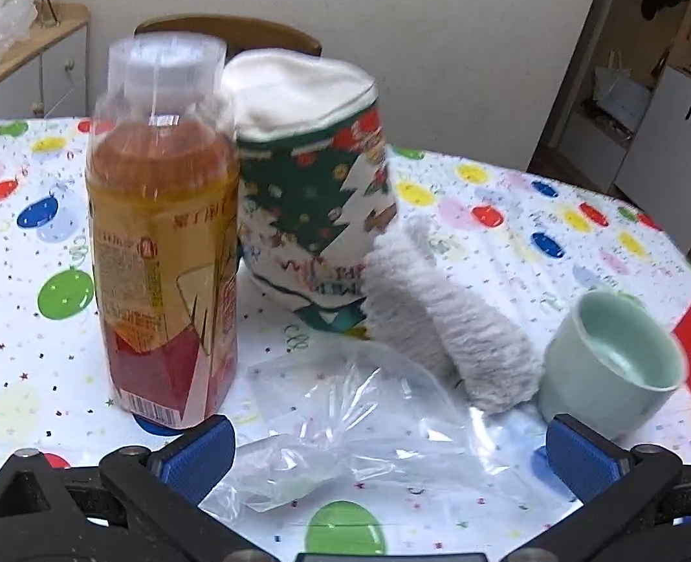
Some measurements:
Using depth, how far is the fuzzy grey sock at (448, 313) from the spot at pixel (549, 130)?
[A] 320.4 centimetres
[B] 567.1 centimetres
[A] 320.4 centimetres

Measure the spot at pixel (65, 409) to the spot at pixel (592, 151), straight line.
[A] 306.8 centimetres
[B] 661.0 centimetres
[C] 1424.4 centimetres
[A] 306.8 centimetres

Which of these is closer to the viewer: the spot at pixel (307, 537) or the fuzzy grey sock at (448, 313)?
[A] the spot at pixel (307, 537)
[B] the fuzzy grey sock at (448, 313)
[A] the spot at pixel (307, 537)

Which is farther from the spot the photo was taken from, the spot at pixel (134, 470) or the spot at pixel (298, 149)?
[A] the spot at pixel (298, 149)
[B] the spot at pixel (134, 470)
[A] the spot at pixel (298, 149)

